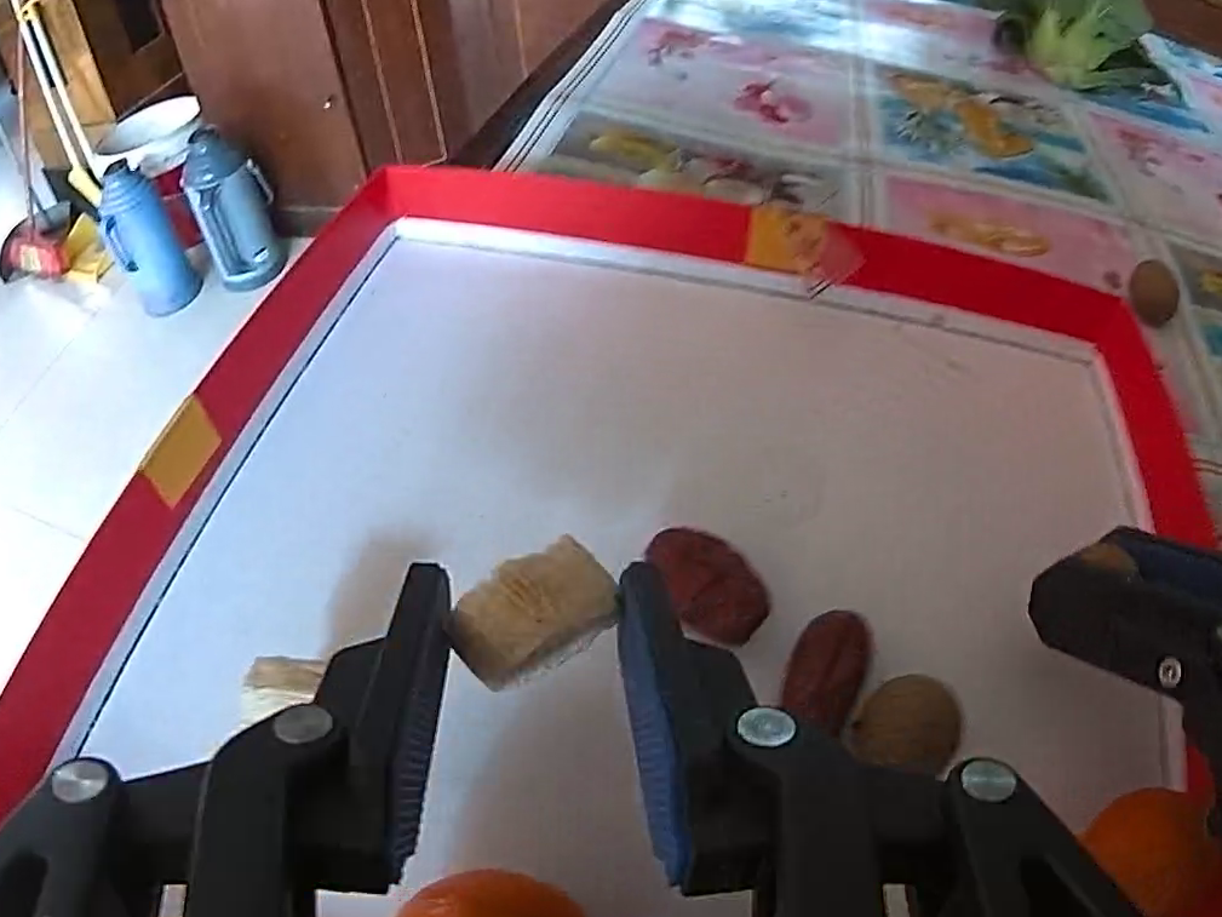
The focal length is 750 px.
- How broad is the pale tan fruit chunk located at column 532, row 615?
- 1.7 cm.
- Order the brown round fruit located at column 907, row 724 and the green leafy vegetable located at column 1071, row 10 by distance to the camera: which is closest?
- The brown round fruit.
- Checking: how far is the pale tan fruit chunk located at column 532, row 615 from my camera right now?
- 10.5 cm.
